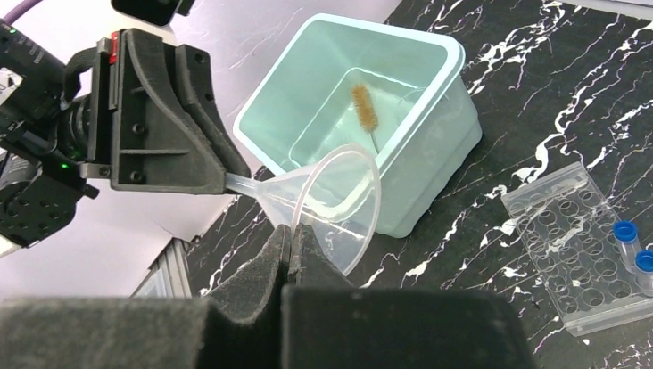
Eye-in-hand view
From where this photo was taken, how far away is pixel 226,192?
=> Around 207 mm.
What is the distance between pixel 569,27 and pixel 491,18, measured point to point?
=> Around 107 mm.
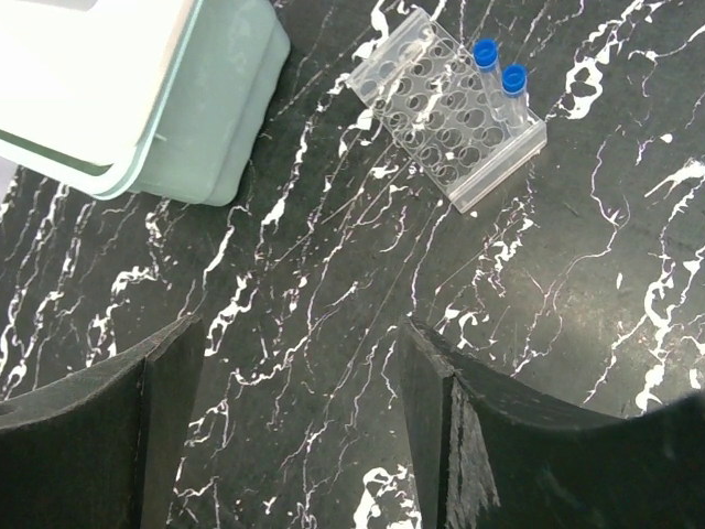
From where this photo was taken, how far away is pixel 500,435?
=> Around 66 mm.
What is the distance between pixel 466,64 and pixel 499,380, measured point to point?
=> Around 323 mm.
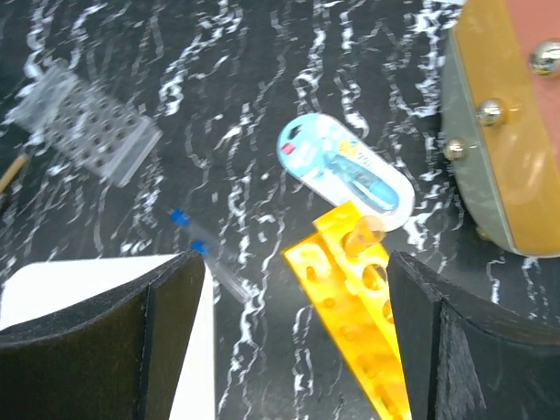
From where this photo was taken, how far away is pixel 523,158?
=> Around 276 mm.
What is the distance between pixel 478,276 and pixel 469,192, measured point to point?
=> Around 94 mm.
